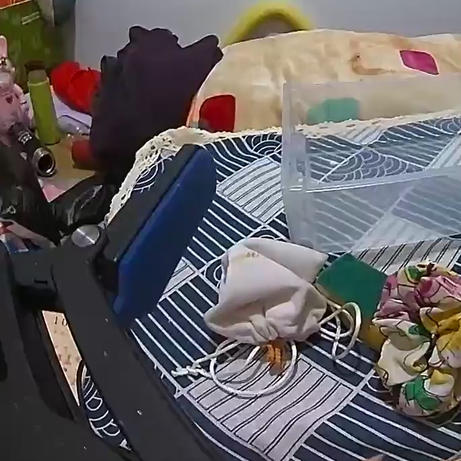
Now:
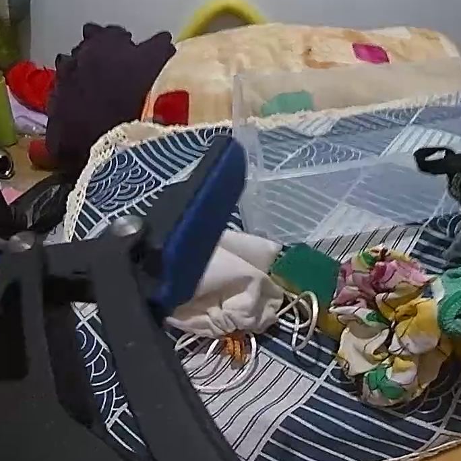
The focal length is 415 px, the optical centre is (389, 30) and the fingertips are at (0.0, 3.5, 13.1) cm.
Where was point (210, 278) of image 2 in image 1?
[252, 287]
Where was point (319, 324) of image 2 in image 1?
[360, 334]
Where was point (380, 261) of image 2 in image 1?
[426, 275]
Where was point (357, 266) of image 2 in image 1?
[403, 280]
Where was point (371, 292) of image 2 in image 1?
[415, 306]
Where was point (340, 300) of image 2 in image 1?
[383, 313]
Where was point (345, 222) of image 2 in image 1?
[390, 233]
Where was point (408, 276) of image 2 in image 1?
[453, 291]
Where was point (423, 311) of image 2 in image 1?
out of view
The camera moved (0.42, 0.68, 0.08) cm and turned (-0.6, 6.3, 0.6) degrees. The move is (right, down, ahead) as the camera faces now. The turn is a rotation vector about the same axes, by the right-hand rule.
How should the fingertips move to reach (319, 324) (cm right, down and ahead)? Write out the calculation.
Same point in image 1: (360, 334)
Lens distortion: too large to triangulate
Estimated depth ≈ 20.1 cm
Right of the camera ≈ -4.2 cm
Down from the camera ≈ 17.6 cm
Offset = (right, down, depth) - fingertips = (-4.2, 17.6, 20.1) - (0.0, 3.5, 13.1) = (-4.2, 14.1, 7.0) cm
Would closing now pinch that exact spot? no
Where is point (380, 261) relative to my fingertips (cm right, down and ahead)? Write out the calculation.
Same point in image 1: (426, 275)
Lens distortion: too large to triangulate
Estimated depth ≈ 18.2 cm
Right of the camera ≈ -0.5 cm
Down from the camera ≈ 11.4 cm
Offset = (right, down, depth) - fingertips = (-0.5, 11.4, 18.2) - (0.0, 3.5, 13.1) = (-0.5, 7.9, 5.1) cm
Would closing now pinch that exact spot? no
